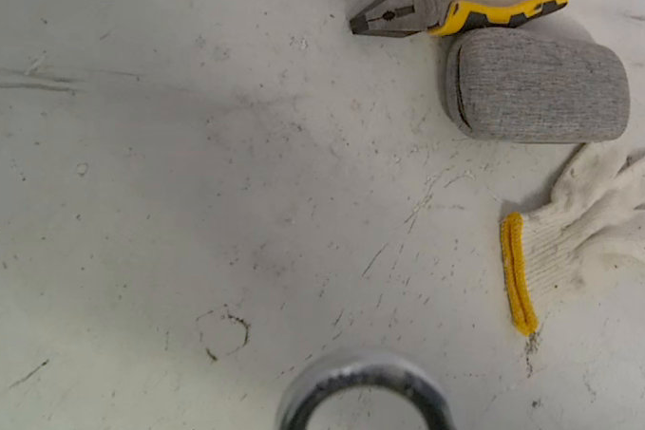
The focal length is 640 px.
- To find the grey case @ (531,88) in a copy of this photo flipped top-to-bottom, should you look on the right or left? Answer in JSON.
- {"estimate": "right"}
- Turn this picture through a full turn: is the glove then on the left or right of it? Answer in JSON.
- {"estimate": "right"}
